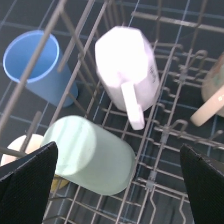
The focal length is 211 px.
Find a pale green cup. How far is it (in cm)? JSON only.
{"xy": [90, 153], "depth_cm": 19.5}
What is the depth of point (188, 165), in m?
0.127
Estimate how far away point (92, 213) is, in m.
0.346
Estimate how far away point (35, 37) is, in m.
0.322
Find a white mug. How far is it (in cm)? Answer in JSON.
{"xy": [126, 67], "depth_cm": 24.0}
